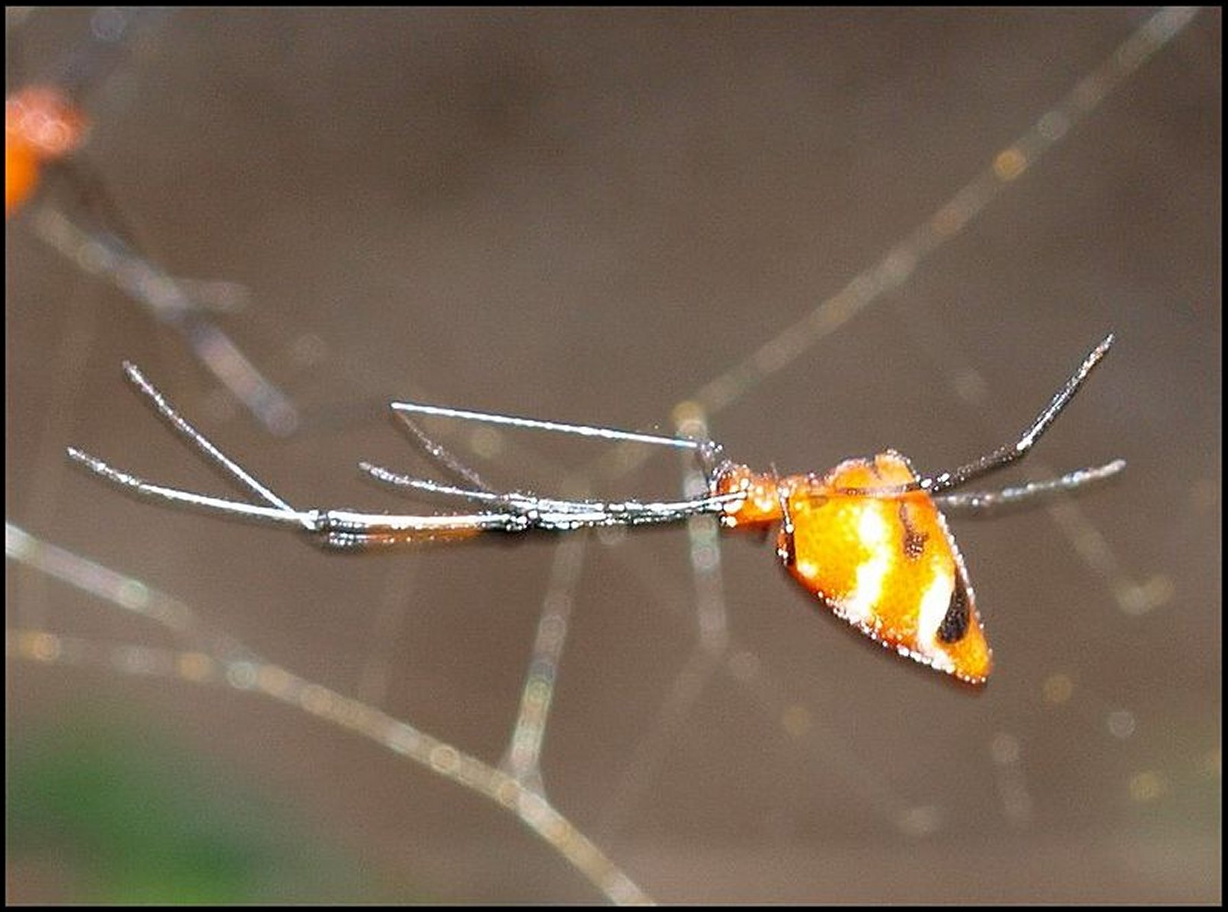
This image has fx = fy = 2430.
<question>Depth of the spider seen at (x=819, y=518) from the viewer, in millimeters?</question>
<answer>Around 52 millimetres.</answer>
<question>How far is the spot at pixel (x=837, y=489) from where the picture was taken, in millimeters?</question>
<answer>Around 52 millimetres.</answer>
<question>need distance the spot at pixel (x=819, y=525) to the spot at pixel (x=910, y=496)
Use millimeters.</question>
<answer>Around 2 millimetres.</answer>
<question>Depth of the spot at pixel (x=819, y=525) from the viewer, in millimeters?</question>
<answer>Around 52 millimetres.</answer>
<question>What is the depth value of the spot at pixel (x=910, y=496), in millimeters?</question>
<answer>Around 51 millimetres.</answer>
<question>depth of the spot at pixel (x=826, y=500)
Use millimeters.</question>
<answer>Around 52 millimetres.</answer>
